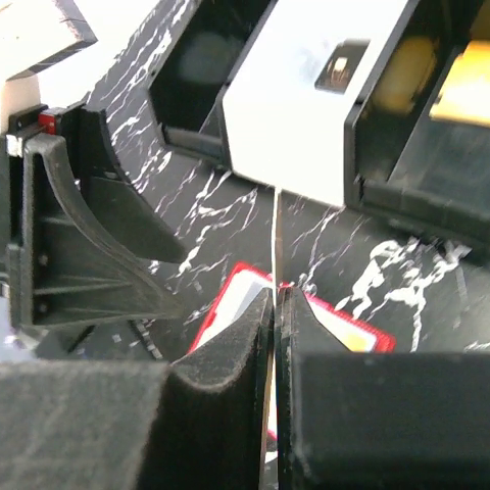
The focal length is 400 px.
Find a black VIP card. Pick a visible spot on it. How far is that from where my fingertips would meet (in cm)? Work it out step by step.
Where the fingertips would meet: pixel (277, 294), depth ≈ 14.9 cm
Black VIP card: pixel (338, 70), depth ≈ 37.9 cm
Forward = object depth − fingertip depth = 37.9 − 14.9 = 23.0 cm
Right of the fingertips ≈ 4.5 cm
Down from the fingertips ≈ -18.5 cm
Straight-line distance = √(forward² + right² + down²) = √(23.0² + 4.5² + (-18.5)²) = 29.9 cm
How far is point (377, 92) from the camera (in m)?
0.267
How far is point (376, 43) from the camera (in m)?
0.275
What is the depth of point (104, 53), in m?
0.629
